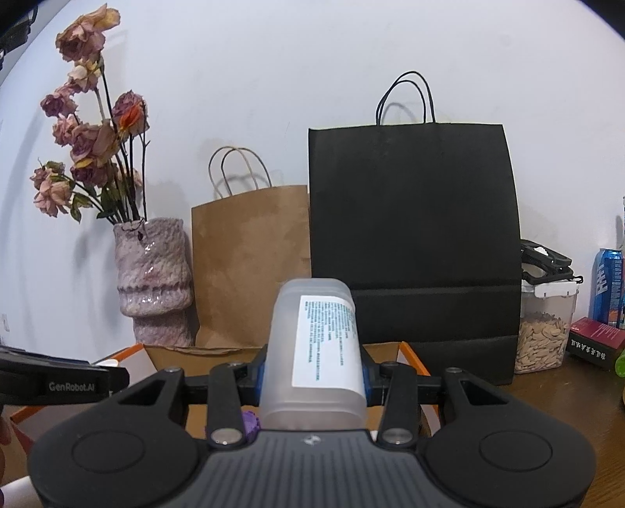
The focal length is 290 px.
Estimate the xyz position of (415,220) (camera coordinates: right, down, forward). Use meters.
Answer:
(0.115, -0.070, 0.309)

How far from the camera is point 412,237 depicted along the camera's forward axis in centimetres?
31.1

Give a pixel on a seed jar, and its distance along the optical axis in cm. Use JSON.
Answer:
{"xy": [543, 332], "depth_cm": 29.1}

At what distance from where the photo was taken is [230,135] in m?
0.451

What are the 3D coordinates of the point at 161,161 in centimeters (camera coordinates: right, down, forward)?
(-30.2, -24.1, 48.5)

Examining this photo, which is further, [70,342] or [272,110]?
[70,342]

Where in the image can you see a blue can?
(608, 285)

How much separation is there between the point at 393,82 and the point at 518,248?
326mm

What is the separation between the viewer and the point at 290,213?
391 millimetres

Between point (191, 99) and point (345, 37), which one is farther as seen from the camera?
point (191, 99)

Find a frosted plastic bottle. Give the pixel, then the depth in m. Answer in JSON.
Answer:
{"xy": [315, 352], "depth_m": 0.101}

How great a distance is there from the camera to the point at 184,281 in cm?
43.8

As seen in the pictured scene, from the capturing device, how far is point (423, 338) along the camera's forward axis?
317mm

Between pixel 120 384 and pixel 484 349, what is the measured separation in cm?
36.2

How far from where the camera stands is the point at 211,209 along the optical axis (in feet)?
1.412

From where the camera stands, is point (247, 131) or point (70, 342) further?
point (70, 342)

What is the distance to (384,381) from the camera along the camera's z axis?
9.9 cm

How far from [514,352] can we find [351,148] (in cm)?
32.1

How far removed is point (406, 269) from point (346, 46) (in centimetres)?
41.2

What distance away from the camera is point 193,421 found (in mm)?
265

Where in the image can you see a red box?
[594, 340]
